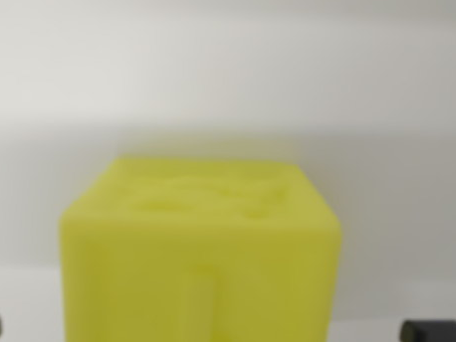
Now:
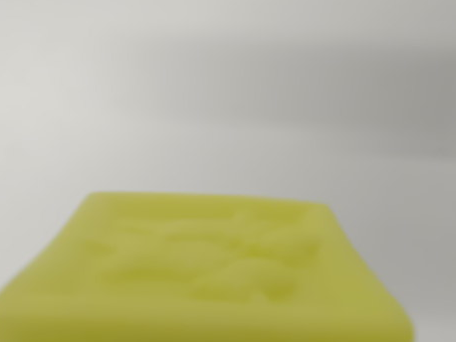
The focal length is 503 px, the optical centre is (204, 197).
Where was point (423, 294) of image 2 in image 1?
out of view
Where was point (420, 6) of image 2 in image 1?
out of view
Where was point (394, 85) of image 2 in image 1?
out of view
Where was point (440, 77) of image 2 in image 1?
out of view
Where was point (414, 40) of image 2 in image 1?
out of view
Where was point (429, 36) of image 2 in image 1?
out of view
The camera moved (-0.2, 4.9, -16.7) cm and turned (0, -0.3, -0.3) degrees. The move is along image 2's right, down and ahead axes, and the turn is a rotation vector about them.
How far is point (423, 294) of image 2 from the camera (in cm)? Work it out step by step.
Same point in image 1: out of view, so can't triangulate
Estimated depth ≈ 34.4 cm
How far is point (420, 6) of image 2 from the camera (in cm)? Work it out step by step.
Same point in image 1: out of view, so can't triangulate
Estimated depth ≈ 29.5 cm
